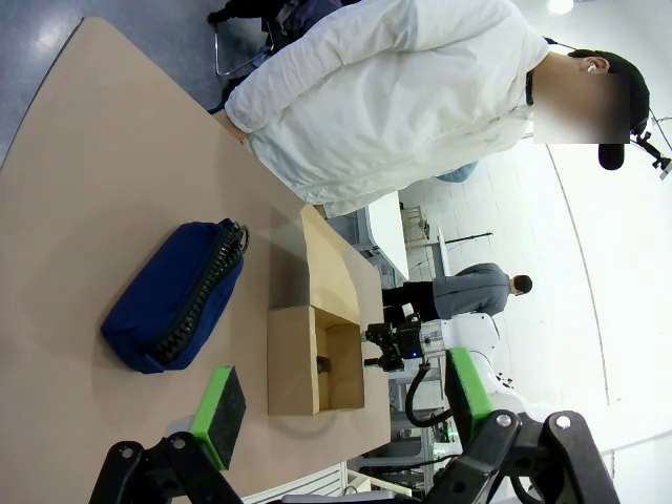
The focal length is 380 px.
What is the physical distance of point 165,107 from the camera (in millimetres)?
479

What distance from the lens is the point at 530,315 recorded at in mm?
3969

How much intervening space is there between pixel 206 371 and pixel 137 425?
0.458 feet

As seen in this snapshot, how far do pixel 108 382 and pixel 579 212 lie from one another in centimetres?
495.2

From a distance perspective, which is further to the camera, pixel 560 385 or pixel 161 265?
pixel 560 385

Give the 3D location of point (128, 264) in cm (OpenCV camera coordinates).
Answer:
(-23.8, 0.8, 39.1)

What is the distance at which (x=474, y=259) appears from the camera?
4.438 metres

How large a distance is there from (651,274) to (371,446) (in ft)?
14.352

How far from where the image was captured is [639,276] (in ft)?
11.384

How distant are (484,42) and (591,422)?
433.2 cm

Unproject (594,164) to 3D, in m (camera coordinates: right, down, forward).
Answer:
(3.371, -1.219, 4.083)

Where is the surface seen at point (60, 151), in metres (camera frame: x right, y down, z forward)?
(-0.291, -0.111, 0.314)

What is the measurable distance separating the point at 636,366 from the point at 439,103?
171.89 inches

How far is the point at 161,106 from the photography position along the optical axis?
0.470 m

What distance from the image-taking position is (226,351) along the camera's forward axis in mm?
529

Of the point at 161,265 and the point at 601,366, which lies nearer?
the point at 161,265

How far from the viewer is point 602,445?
10.218ft

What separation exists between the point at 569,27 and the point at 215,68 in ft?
15.771

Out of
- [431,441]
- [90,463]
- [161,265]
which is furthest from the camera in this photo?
[431,441]

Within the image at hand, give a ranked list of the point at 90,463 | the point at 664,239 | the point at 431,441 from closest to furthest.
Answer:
the point at 90,463 < the point at 431,441 < the point at 664,239

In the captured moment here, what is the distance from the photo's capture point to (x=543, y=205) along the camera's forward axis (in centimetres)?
425.5

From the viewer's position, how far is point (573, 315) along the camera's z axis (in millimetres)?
3750
